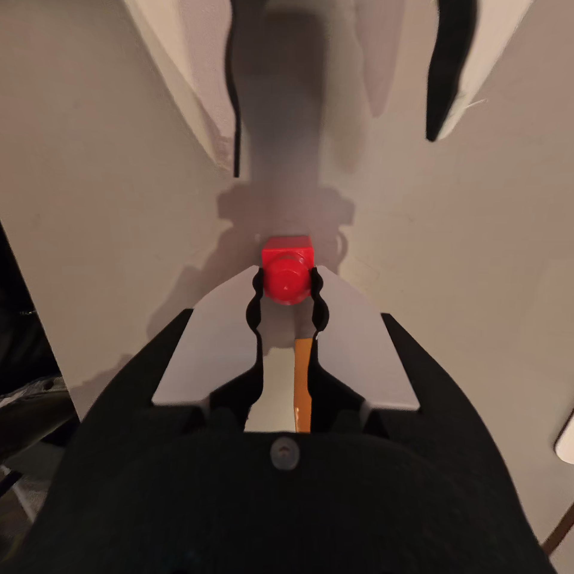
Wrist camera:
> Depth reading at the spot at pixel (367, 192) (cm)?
17.3 centimeters
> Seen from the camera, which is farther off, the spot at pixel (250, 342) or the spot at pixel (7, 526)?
The spot at pixel (7, 526)
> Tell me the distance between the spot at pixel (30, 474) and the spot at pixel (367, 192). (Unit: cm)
64.7 centimeters
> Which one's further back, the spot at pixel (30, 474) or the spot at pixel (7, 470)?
The spot at pixel (7, 470)
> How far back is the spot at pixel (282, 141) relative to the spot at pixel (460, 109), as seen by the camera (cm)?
8.3 centimeters
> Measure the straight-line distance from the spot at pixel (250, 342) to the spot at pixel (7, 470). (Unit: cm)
248.2 centimeters
